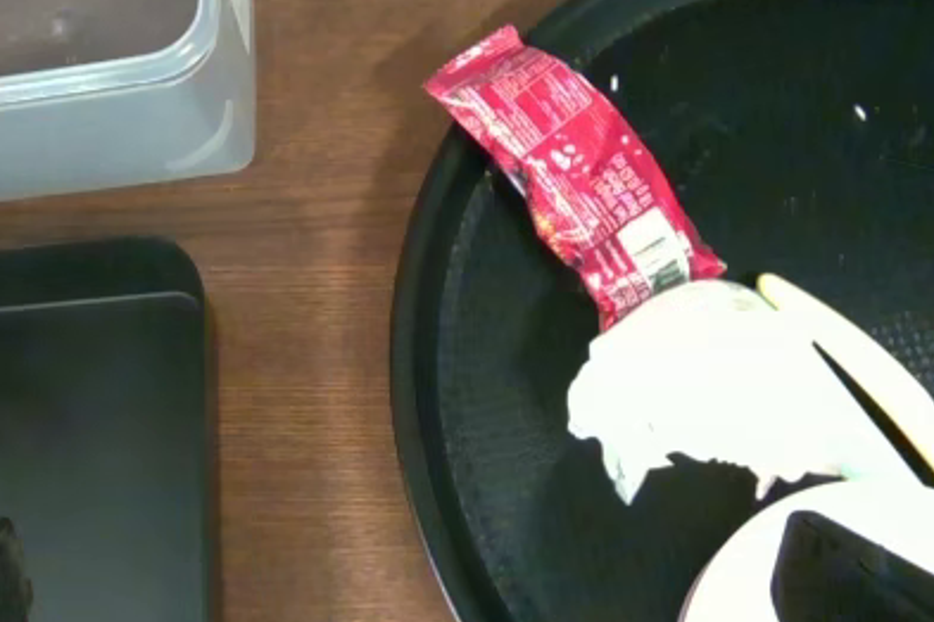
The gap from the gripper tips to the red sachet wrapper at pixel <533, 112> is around 20.9 cm.
